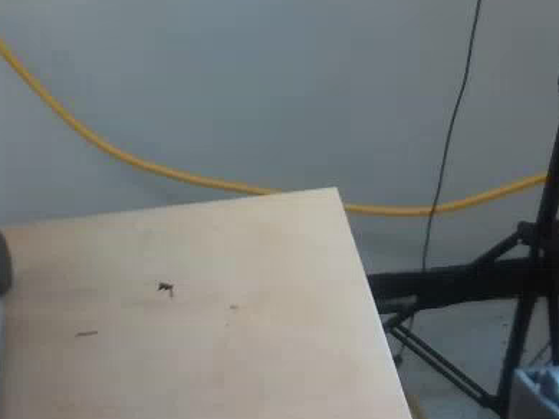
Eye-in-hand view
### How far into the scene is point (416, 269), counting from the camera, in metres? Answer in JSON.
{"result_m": 1.562}

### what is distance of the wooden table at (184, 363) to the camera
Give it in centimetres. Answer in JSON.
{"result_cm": 63.6}

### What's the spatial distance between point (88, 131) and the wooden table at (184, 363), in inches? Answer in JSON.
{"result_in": 26.0}

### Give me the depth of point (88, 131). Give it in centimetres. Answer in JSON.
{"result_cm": 122.5}

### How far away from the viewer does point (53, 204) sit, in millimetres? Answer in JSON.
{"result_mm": 1296}

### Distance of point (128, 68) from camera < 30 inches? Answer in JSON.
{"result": false}

